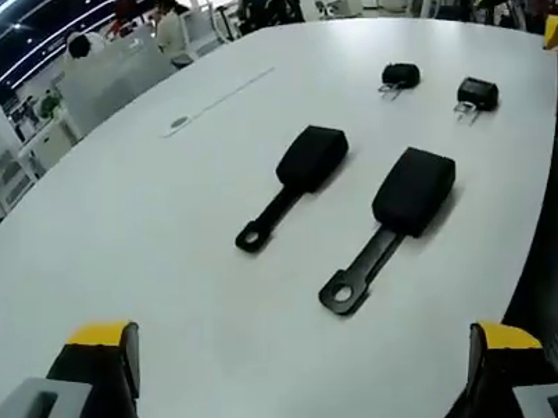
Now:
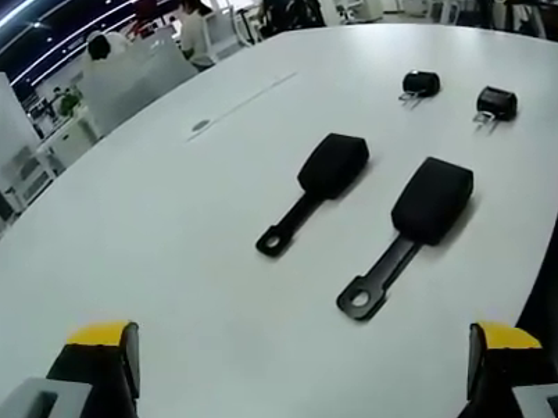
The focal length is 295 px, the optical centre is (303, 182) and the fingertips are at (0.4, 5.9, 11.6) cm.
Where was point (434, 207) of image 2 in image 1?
[416, 198]
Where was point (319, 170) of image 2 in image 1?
[298, 163]
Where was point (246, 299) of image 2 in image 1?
[226, 297]
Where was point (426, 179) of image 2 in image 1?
[407, 170]
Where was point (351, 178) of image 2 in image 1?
[330, 170]
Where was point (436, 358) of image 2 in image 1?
[423, 353]
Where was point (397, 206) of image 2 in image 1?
[378, 197]
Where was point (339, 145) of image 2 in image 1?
[317, 137]
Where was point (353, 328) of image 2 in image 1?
[336, 323]
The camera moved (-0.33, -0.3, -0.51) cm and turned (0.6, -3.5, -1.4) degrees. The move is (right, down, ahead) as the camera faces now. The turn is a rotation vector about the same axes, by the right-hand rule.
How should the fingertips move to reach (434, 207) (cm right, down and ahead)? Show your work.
Match in image 1: (416, 198)
Lens distortion: small
With the camera's turn undone = (416, 198) rotated by (-0.6, 3.5, 1.4) degrees = (437, 205)
Disparity in x = 437 - 434 = 3 px, too small to triangulate
Depth ~ 21.7 cm
Right of the camera ~ 10.4 cm
Down from the camera ~ 2.0 cm
Offset = (right, down, depth) - fingertips = (10.4, 2.0, 21.7) - (0.4, 5.9, 11.6) = (10.0, -3.9, 10.1) cm
Would the fingertips close on that exact spot? no
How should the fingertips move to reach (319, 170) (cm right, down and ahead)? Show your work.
Match in image 1: (298, 163)
Lens distortion: small
With the camera's turn undone = (298, 163) rotated by (-0.6, 3.5, 1.4) degrees = (316, 166)
Disparity in y = 166 - 170 = -4 px, too small to triangulate
Depth ~ 30.0 cm
Right of the camera = (x - centre x) * depth / focal length = (319 - 303) * 30.0 / 295 = 1.6 cm
Down from the camera = (y - centre y) * depth / focal length = (170 - 182) * 30.0 / 295 = -1.2 cm
Offset = (right, down, depth) - fingertips = (1.6, -1.2, 30.0) - (0.4, 5.9, 11.6) = (1.2, -7.1, 18.4) cm
Would the fingertips close on that exact spot? no
